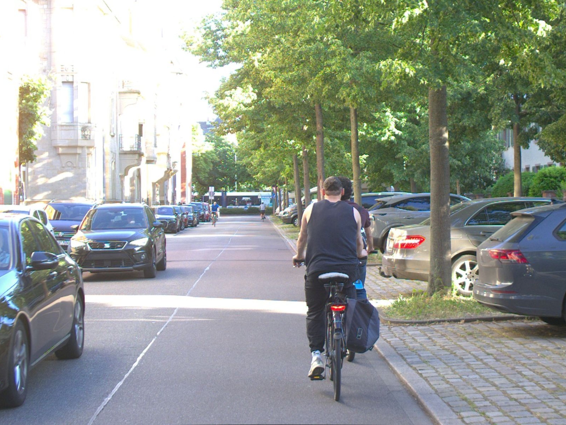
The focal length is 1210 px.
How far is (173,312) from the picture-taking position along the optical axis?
16908mm

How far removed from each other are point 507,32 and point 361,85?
13741mm

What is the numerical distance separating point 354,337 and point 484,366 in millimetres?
2529

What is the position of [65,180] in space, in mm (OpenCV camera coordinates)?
(-10610, -1532, 58949)

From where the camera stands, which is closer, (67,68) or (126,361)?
(126,361)

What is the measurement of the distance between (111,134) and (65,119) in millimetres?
5689

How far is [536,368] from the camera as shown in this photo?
10815 mm

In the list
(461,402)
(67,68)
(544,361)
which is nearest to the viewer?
(461,402)

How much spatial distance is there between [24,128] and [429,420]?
34359 mm

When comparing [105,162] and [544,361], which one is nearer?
[544,361]

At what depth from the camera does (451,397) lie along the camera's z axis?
31.0 ft

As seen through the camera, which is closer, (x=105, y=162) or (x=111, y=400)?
(x=111, y=400)

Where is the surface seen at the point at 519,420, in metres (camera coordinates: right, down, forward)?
(1.62, 1.42, 8.34)

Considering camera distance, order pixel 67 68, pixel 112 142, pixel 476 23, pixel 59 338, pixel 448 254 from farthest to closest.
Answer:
1. pixel 112 142
2. pixel 67 68
3. pixel 448 254
4. pixel 476 23
5. pixel 59 338

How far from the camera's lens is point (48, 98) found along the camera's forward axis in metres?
48.7

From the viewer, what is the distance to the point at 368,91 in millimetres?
25690

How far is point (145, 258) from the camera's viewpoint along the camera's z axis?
24162 millimetres

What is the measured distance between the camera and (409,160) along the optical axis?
6089 centimetres

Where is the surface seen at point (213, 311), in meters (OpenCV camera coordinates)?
(-0.99, 1.39, 17.10)

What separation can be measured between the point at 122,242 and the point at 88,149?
35.3 meters

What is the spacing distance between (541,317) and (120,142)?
179 feet

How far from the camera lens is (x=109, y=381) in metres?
10.3

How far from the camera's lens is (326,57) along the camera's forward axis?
2592cm
